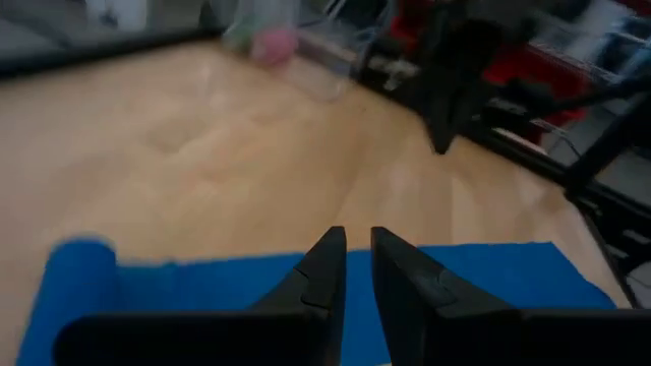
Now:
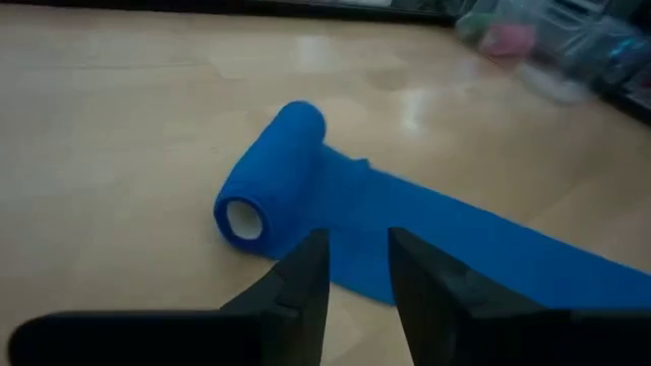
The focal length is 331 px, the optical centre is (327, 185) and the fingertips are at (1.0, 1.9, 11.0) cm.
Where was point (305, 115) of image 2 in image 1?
[85, 251]
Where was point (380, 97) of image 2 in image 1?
[167, 164]
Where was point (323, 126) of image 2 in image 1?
[112, 253]
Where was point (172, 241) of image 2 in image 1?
out of view
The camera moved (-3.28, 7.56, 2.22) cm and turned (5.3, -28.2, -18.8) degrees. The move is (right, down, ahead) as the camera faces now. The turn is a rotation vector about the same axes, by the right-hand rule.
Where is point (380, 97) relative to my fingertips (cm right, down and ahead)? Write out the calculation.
In image 1: (167, 164)
Lens distortion: small
With the camera's turn undone = (167, 164) rotated by (-5.3, 28.2, 18.8) degrees = (347, 175)
Shift in y = 175 − 97 = 78 px
Pixels from centre = 175 − 185 = -10 px
Depth = (focal length × move down − pixels from centre × move ahead) / shift = (331 × 7.56 − (-10) × 2.22) / 78 = (2502.36 − (-22.2)) / 78 = 2524.56 / 78 = 32.4 cm
Right of the camera = (x − centre x) × depth / focal length = (380 − 327) × 32.4 / 331 = 5.2 cm
Down from the camera = (y − centre y) × depth / focal length = (97 − 185) × 32.4 / 331 = -8.6 cm
Offset = (right, down, depth) − fingertips = (5.2, -8.6, 32.4) − (1.0, 1.9, 11.0) = (4.2, -10.5, 21.4) cm
Between the fingers? no
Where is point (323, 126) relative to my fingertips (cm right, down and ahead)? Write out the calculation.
In image 1: (112, 253)
Lens distortion: small
With the camera's turn undone = (112, 253) rotated by (-5.3, 28.2, 18.8) degrees = (283, 233)
Shift in y = 233 − 126 = 107 px
Pixels from centre = 233 − 185 = 48 px
Depth = (focal length × move down − pixels from centre × move ahead) / shift = (331 × 7.56 − 48 × 2.22) / 107 = (2502.36 − 106.56) / 107 = 2395.8 / 107 = 22.4 cm
Right of the camera = (x − centre x) × depth / focal length = (323 − 327) × 22.4 / 331 = -0.3 cm
Down from the camera = (y − centre y) × depth / focal length = (126 − 185) × 22.4 / 331 = -4.0 cm
Offset = (right, down, depth) − fingertips = (-0.3, -4.0, 22.4) − (1.0, 1.9, 11.0) = (-1.3, -5.9, 11.4) cm
Between the fingers? no
